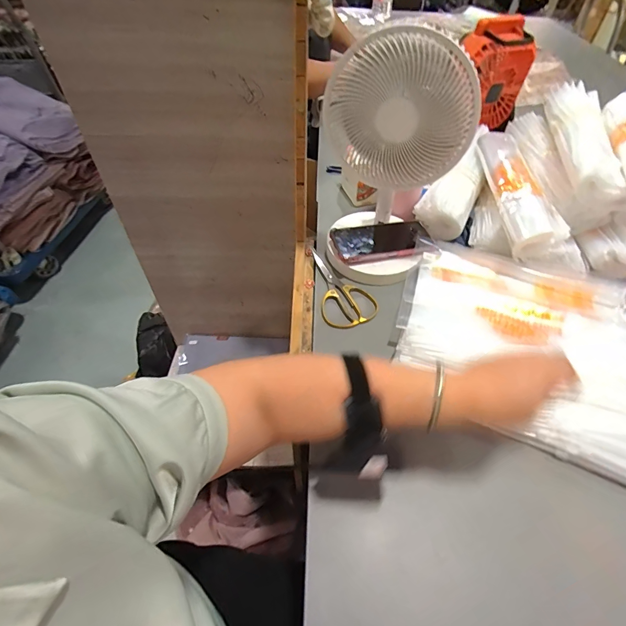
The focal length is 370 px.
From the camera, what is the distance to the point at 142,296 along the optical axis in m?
1.48

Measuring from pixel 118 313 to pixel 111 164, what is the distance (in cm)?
98.6

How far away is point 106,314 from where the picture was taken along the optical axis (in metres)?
1.46

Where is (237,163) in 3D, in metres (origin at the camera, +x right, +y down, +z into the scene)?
(-0.124, -0.247, 0.600)

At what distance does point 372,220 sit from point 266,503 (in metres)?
0.72

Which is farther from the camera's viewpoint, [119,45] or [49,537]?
[119,45]

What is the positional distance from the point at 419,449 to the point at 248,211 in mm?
502

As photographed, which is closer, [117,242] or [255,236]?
[255,236]

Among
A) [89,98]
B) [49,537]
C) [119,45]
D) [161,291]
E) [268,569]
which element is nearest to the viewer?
[49,537]

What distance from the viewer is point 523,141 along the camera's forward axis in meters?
0.68

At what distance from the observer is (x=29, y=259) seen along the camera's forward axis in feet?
4.66

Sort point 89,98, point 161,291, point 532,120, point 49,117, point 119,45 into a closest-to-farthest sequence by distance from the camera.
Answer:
point 119,45
point 89,98
point 532,120
point 161,291
point 49,117

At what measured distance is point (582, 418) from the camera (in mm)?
410

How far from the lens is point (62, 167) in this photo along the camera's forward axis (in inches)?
57.33

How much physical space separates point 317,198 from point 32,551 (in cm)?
69.0

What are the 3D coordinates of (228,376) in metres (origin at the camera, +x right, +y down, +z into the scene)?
(-0.074, 0.055, 0.323)

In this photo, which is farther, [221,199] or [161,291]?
[161,291]

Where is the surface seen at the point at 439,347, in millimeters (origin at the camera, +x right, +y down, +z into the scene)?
(163, 45, 468)

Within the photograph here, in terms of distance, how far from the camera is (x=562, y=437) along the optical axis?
41.6cm

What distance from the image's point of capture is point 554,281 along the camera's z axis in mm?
571

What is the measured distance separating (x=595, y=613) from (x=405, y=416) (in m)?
0.25

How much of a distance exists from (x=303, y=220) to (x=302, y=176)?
0.275 feet

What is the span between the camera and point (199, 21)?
45.1 centimetres
